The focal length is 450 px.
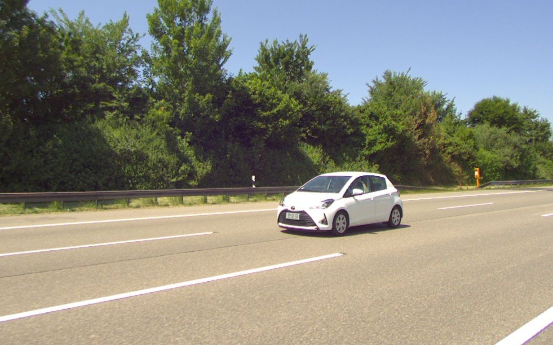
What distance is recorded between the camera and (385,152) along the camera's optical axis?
4209cm

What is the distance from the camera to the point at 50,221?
40.5ft

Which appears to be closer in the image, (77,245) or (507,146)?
(77,245)

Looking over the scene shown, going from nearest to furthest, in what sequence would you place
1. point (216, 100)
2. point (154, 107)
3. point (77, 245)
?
point (77, 245) < point (154, 107) < point (216, 100)

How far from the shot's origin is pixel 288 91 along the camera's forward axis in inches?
1520

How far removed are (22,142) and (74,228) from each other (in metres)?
13.1

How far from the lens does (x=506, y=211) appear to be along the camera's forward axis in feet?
58.9

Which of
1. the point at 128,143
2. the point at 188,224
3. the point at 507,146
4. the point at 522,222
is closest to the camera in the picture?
the point at 188,224

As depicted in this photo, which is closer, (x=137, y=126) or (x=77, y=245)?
(x=77, y=245)

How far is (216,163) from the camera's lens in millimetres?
28720

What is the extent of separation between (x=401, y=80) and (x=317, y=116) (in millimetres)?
22040

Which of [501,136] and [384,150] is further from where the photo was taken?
[501,136]

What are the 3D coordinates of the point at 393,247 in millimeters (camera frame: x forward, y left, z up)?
(9112, -2281, -1421)

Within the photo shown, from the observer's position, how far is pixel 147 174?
81.4 feet

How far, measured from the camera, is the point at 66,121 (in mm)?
27127

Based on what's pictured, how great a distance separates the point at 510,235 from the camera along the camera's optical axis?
439 inches

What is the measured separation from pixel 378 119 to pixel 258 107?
676 inches

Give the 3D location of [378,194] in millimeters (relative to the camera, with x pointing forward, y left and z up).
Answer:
(11829, -2594, -560)

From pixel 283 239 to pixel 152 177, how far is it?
663 inches

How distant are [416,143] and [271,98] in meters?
18.6

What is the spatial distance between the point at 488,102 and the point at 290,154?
4416 centimetres

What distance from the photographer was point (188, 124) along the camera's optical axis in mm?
28468

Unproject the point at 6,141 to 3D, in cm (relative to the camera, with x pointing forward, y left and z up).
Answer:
(2078, 1339, 147)
